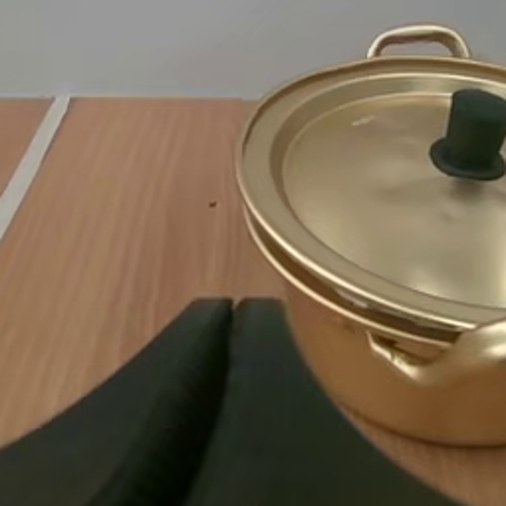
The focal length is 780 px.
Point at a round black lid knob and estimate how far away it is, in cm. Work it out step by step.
Pixel: (467, 153)
Edge pixels: (465, 177), (480, 91)
Apparent span = √((480 − 465)² + (177 − 91)²) = 87 px
True span ≈ 3.1 cm
Depth = focal length × true span / apparent span = 780 × 3.1 / 87 = 27.8 cm
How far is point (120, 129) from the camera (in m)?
0.45
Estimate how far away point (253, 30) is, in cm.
46.9
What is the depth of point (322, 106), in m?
0.32
